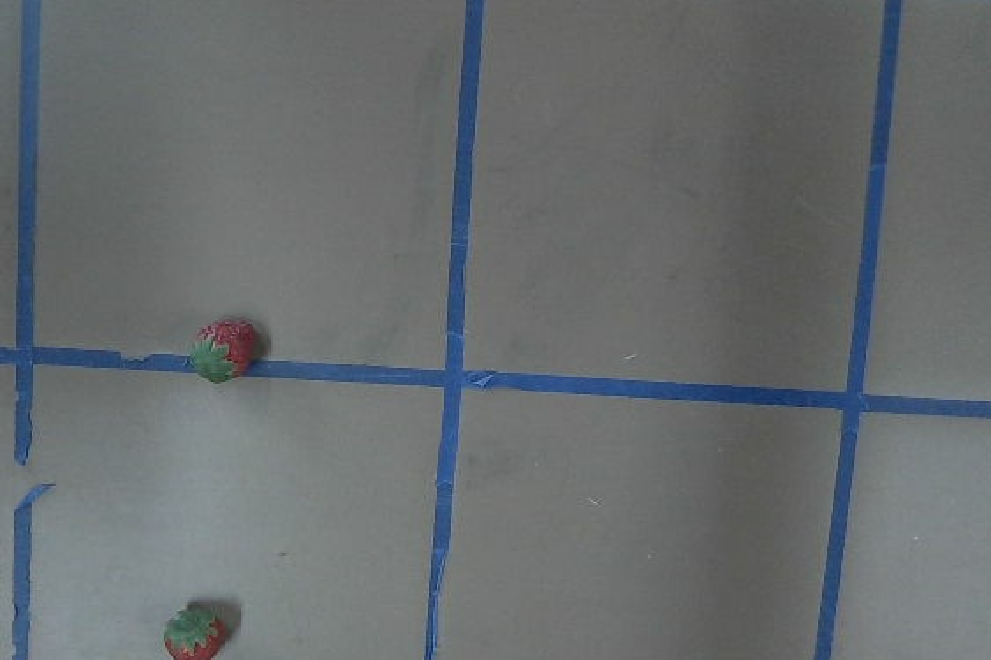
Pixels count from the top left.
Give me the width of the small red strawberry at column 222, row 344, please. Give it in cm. approx. 3 cm
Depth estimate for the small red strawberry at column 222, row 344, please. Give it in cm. approx. 44 cm
